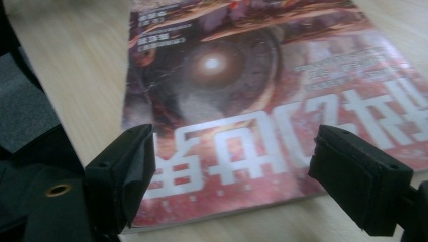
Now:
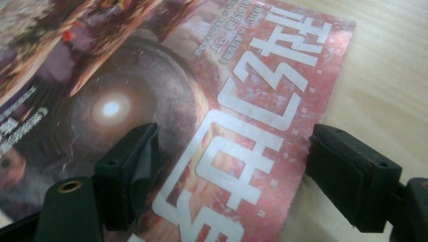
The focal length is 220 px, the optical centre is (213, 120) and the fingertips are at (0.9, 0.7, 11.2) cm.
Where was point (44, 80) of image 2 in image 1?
[199, 24]
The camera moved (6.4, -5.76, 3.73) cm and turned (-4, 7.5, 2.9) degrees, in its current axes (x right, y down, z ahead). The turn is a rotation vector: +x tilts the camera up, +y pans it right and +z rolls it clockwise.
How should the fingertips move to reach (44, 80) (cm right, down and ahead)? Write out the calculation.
Same point in image 1: (199, 24)
Lens distortion: small
Without the rotation = (199, 24) rotated by (4, -7.5, -2.9) degrees = (163, 5)
Disparity in x = 163 - 44 = 119 px
Pixels from centre = 163 - 213 = -50 px
Depth = (focal length · move right - pixels from centre · move ahead) / disparity = (220 · 6.4 - (-50) · 3.73) / 119 = (1408 - (-186.5)) / 119 = 1594.5 / 119 = 13.4 cm
Right of the camera = (x - centre x) · depth / focal length = (44 - 213) · 13.4 / 220 = -10.3 cm
Down from the camera = (y - centre y) · depth / focal length = (80 - 120) · 13.4 / 220 = -2.4 cm
Offset = (right, down, depth) - fingertips = (-10.3, -2.4, 13.4) - (0.9, 0.7, 11.2) = (-11.2, -3.1, 2.2) cm
Between the fingers? no
